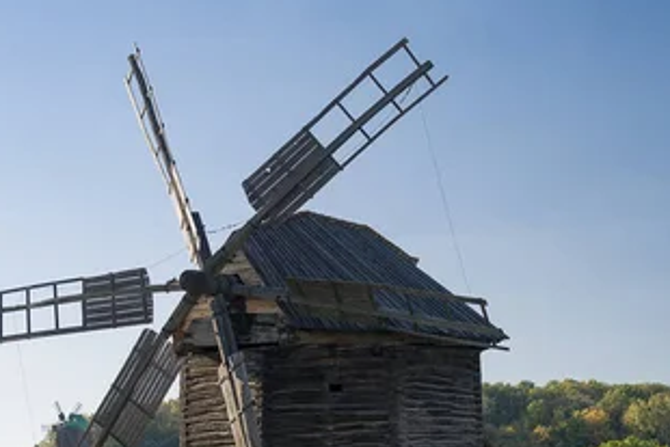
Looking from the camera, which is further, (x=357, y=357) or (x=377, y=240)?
(x=377, y=240)

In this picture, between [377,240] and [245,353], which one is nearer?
[245,353]

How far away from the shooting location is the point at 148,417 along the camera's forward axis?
27669 millimetres

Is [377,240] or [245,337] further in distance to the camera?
[377,240]

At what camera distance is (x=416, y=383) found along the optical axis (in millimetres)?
24425

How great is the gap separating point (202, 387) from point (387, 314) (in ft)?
14.8

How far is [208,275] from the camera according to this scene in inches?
957

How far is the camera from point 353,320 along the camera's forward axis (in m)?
23.8

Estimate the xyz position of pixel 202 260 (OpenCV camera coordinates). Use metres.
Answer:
(-2.50, 0.70, 24.62)

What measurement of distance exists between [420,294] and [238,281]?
3.42 metres

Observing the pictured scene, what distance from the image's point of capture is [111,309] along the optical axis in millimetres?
25455

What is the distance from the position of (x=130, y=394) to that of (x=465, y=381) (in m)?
7.02

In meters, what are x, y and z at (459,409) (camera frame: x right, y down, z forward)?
(2.45, 3.67, 25.44)

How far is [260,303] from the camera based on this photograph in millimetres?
24326

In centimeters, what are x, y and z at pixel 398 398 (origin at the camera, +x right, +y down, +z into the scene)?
(118, 324, 2394)

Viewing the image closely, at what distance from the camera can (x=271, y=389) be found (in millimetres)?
24186

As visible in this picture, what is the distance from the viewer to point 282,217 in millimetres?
25663

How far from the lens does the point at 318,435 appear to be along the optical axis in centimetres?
2388

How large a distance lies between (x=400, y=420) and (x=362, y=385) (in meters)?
0.96

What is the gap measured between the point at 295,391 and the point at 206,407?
218 cm

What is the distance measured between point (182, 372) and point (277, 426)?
2971mm
